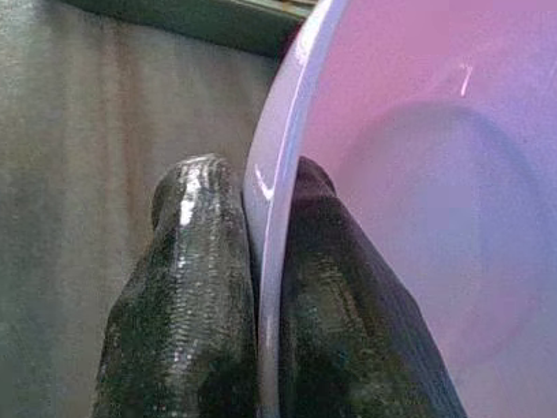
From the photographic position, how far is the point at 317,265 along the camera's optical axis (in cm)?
6.6

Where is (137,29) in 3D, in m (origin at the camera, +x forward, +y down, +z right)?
(0.230, -0.078, -0.062)

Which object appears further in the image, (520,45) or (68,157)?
(68,157)

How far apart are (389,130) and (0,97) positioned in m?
0.13

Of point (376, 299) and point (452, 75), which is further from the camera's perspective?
point (452, 75)

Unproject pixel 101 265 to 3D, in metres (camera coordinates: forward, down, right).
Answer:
(0.148, 0.015, -0.048)

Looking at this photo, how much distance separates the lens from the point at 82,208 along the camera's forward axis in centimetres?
15.8

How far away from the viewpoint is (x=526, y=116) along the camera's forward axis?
5.54 inches

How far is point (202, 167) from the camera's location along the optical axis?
0.08 meters

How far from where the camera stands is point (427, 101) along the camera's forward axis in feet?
0.43

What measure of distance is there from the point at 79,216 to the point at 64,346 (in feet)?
0.13

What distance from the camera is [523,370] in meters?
0.15

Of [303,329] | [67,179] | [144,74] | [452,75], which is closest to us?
[303,329]

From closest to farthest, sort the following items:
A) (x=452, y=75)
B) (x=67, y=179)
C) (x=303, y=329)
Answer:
(x=303, y=329) → (x=452, y=75) → (x=67, y=179)

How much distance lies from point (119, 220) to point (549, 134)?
11.8 centimetres

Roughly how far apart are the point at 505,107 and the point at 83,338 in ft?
0.39

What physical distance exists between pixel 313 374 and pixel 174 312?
0.02 meters

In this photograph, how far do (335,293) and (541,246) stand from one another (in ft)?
0.34

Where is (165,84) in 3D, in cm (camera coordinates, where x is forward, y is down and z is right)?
(21.2, -4.9, -4.5)

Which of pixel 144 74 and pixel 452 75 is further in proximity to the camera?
pixel 144 74

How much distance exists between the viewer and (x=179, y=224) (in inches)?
2.81

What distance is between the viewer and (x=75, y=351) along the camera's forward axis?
131 millimetres

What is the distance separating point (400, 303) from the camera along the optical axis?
0.213ft
